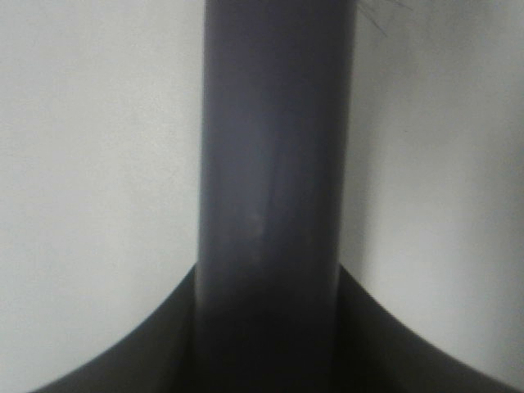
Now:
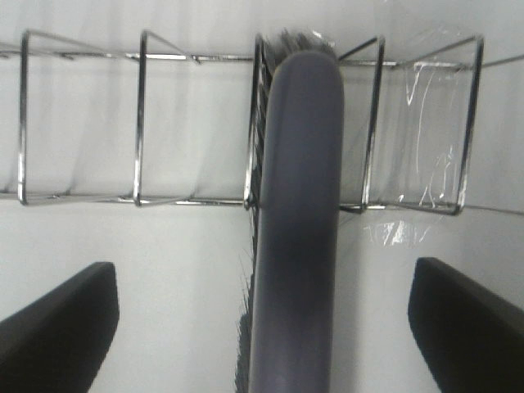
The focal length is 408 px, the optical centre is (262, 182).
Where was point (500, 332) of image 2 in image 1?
on the gripper
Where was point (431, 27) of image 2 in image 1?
out of view
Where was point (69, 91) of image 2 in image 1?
out of view
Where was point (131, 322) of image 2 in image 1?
[69, 70]
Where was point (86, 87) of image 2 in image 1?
out of view
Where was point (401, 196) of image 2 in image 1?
out of view
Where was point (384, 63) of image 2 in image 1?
out of view
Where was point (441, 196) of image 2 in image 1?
out of view
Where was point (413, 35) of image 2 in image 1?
out of view
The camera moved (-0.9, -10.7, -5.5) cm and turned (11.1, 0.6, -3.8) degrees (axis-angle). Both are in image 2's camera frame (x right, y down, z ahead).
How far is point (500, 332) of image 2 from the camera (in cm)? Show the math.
In image 1: it moves with the camera, so can't triangulate
Depth ≈ 8.2 cm
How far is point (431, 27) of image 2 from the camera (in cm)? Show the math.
In image 1: out of view, so can't triangulate
Depth ≈ 24.1 cm
